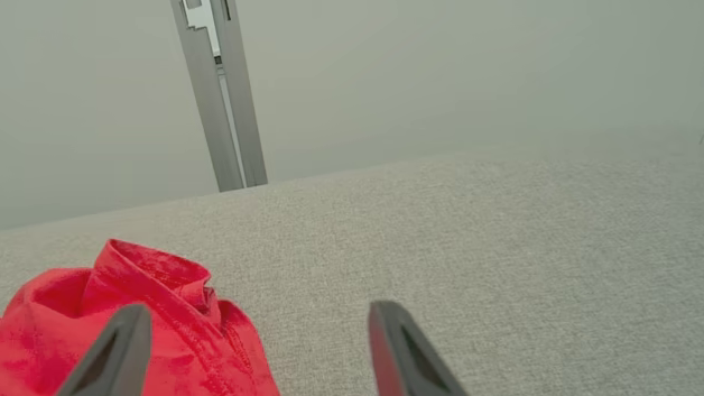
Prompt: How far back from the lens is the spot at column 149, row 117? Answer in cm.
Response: Along the camera's viewing axis, the spot at column 149, row 117 is 75.3 cm out.

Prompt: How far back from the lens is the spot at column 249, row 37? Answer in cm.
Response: The z-distance from the camera to the spot at column 249, row 37 is 73.9 cm.

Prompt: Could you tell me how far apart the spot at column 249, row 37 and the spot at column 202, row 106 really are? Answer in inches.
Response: The Euclidean distance from the spot at column 249, row 37 to the spot at column 202, row 106 measures 4.3 in.

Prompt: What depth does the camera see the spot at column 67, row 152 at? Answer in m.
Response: The z-distance from the camera to the spot at column 67, row 152 is 0.750 m.

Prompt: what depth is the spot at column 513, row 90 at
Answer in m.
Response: The spot at column 513, row 90 appears at a camera distance of 0.812 m.

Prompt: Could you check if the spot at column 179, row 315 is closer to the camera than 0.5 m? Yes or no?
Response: yes

